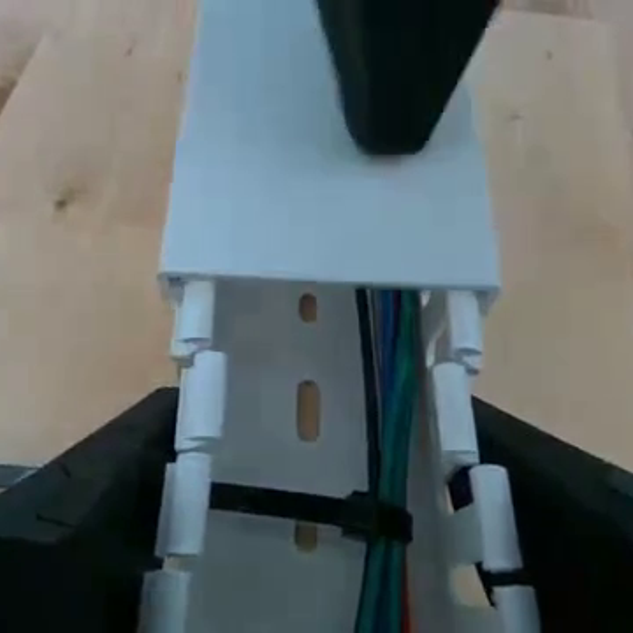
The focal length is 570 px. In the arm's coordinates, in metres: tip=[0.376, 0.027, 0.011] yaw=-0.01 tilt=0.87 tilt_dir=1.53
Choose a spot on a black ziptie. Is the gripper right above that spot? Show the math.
Black ziptie: pixel (296, 516)
Where the gripper would land: (308, 449)
Gap right in the picture ≈ -0.003 m
Gap up in the picture ≈ -0.014 m
Picture right, in the arm's axes = (cos(yaw), sin(yaw)) = (cos(-0.01), sin(-0.01)) = (1.000, -0.010)
Picture up, in the arm's axes = (-sin(yaw), cos(yaw)) = (0.010, 1.000)
Move = gap right × picture right + gap up × picture up = -0.003 × (1.000, -0.010) + (-0.014) × (0.010, 1.000) = (-0.003, -0.014) m
New position = tip + move = (0.376, 0.027) + (-0.003, -0.014) = (0.373, 0.013) m
Length of the move = √((-0.003)² + (-0.014)²) = 0.014 m
Lined up (within 0.02 m)? 0.014 < 0.02, so yes
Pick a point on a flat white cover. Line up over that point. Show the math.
Flat white cover: pixel (331, 176)
Where the gripper would land: (308, 449)
Gap right in the picture ≈ 0.001 m
Gap up in the picture ≈ 0.033 m
Picture right, in the arm's axes = (cos(yaw), sin(yaw)) = (cos(-0.01), sin(-0.01)) = (1.000, -0.010)
Picture up, in the arm's axes = (-sin(yaw), cos(yaw)) = (0.010, 1.000)
Move = gap right × picture right + gap up × picture up = 0.001 × (1.000, -0.010) + 0.033 × (0.010, 1.000) = (0.001, 0.033) m
New position = tip + move = (0.376, 0.027) + (0.001, 0.033) = (0.377, 0.060) m
Length of the move = √(0.001² + 0.033²) = 0.033 m
Lined up to begin with (within 0.02 m)? 0.033 ≥ 0.02, so no
